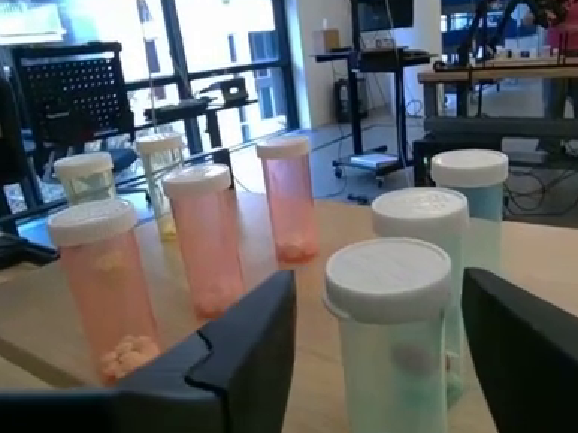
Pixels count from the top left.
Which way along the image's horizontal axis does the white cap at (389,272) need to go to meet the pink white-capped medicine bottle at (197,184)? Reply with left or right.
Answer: left
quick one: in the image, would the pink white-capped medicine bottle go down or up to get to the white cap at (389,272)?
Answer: down
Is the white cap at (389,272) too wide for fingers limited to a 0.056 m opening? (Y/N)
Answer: N
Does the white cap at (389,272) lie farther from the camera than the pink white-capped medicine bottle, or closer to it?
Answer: closer
